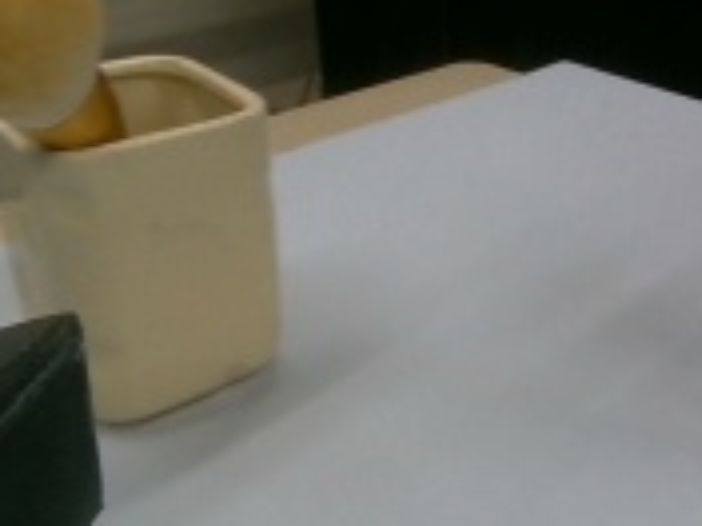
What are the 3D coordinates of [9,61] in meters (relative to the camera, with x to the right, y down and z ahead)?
(-0.084, -0.050, 0.222)

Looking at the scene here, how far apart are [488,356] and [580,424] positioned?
5.3 centimetres

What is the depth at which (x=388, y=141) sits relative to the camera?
1.825ft

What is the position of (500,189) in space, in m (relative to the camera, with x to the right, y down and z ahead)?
(0.086, -0.042, 0.493)

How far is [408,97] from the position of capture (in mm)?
687

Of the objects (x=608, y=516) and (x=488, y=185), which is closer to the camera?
(x=608, y=516)

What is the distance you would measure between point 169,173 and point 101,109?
27 millimetres

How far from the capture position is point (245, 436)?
31.3 centimetres

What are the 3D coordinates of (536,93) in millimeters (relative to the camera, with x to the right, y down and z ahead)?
(137, -125, 632)

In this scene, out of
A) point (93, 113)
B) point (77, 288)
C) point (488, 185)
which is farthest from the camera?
point (488, 185)

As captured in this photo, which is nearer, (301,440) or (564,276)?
(301,440)

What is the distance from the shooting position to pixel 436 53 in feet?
5.228

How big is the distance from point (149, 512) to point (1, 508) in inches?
8.65

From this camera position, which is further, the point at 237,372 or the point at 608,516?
the point at 237,372

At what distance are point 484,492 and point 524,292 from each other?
13.1 cm

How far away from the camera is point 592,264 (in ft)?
1.368

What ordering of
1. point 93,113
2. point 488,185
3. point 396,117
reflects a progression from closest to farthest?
1. point 93,113
2. point 488,185
3. point 396,117

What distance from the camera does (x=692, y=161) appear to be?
524 millimetres

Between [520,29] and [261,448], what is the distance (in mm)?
1222

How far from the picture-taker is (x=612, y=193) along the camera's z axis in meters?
0.488

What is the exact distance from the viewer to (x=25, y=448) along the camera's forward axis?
7.9 centimetres

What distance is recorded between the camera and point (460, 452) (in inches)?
11.96

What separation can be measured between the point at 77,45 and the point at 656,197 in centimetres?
34.8
